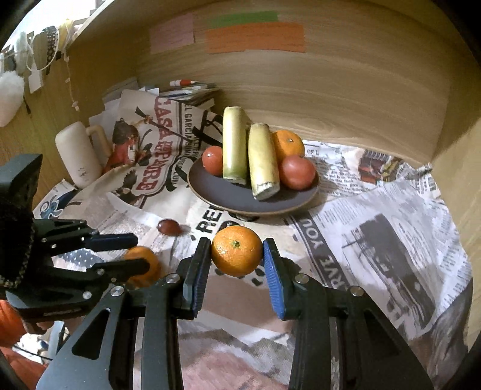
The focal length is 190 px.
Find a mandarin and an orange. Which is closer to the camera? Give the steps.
Mandarin: at (236, 250), depth: about 10.6 cm
Orange: at (289, 144), depth: about 26.0 cm
Compare the depths: 10.6 < 26.0
Closer to the camera: mandarin
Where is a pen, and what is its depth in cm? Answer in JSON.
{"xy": [183, 82], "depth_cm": 36.2}
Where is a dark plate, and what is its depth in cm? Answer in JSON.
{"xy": [240, 201], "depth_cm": 23.7}
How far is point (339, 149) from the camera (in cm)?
32.6
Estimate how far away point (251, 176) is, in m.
0.233
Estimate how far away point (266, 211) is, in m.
0.209
